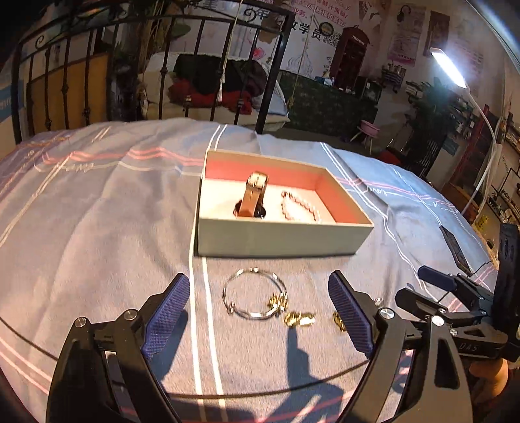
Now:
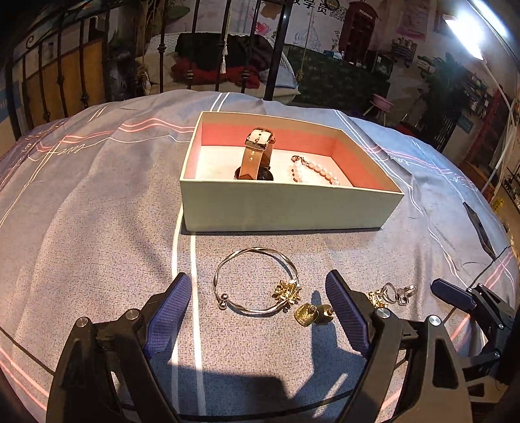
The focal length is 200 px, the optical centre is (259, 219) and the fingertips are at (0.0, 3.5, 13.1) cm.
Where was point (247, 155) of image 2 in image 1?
[247, 195]
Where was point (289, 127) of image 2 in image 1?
[280, 166]
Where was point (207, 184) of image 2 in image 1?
[218, 221]
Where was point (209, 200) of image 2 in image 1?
[219, 233]
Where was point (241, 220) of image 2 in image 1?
[242, 248]
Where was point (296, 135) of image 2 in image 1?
[286, 173]
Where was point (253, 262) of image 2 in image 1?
[252, 280]
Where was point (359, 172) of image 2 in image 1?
[339, 206]
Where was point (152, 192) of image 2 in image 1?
[167, 220]
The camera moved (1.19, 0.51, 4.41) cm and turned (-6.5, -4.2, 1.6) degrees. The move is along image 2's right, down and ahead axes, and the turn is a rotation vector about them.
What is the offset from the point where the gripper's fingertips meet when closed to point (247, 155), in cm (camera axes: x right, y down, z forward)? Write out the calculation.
In image 1: (247, 195)
Lens distortion: too large to triangulate
Estimated depth ≈ 16.7 cm
Right of the camera ≈ -1.0 cm
Down from the camera ≈ -5.5 cm
Offset = (right, down, depth) − fingertips = (-1.0, -5.5, 16.7) − (0.0, 3.5, 13.1) = (-1.0, -9.0, 3.6) cm
If I closed now, would that point be between the fingertips? no
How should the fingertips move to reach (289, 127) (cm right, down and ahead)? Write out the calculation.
In image 1: (280, 166)
Lens distortion: too large to triangulate
Estimated depth ≈ 24.4 cm
Right of the camera ≈ 3.9 cm
Down from the camera ≈ -12.2 cm
Offset = (right, down, depth) − fingertips = (3.9, -12.2, 24.4) − (0.0, 3.5, 13.1) = (3.9, -15.7, 11.3) cm
If I closed now, would that point be between the fingertips? no
